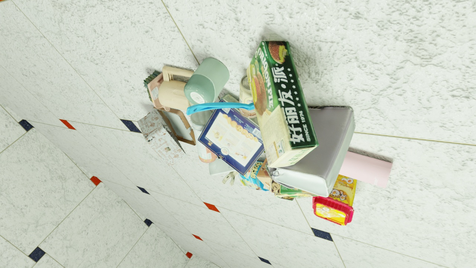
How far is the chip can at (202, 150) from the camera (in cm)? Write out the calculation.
Edges: (201, 111), (206, 162)
Physical size across the view ≈ 17.1 cm
Apparent size = √((206 − 201)² + (162 − 111)²) = 51 px
Focal length ≈ 340 px
Depth = focal length × physical size ÷ apparent size = 340 × 17.1 ÷ 51 = 114.0 cm
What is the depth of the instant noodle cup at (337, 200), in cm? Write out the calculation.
Edges: (339, 174), (339, 224)
Physical size across the view ≈ 14.5 cm
Apparent size = 224 − 174 = 50 px
Depth = focal length × physical size ÷ apparent size = 340 × 14.5 ÷ 50 = 98.6 cm
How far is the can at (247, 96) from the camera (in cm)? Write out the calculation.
Edges: (244, 75), (252, 118)
Physical size across the view ≈ 10.9 cm
Apparent size = √((252 − 244)² + (118 − 75)²) = 44 px
Depth = focal length × physical size ÷ apparent size = 340 × 10.9 ÷ 44 = 84.2 cm
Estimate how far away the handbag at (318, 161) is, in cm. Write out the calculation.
Edges: (335, 106), (303, 190)
Physical size across the view ≈ 20.8 cm
Apparent size = √((335 − 303)² + (190 − 106)²) = 90 px
Depth = focal length × physical size ÷ apparent size = 340 × 20.8 ÷ 90 = 78.6 cm
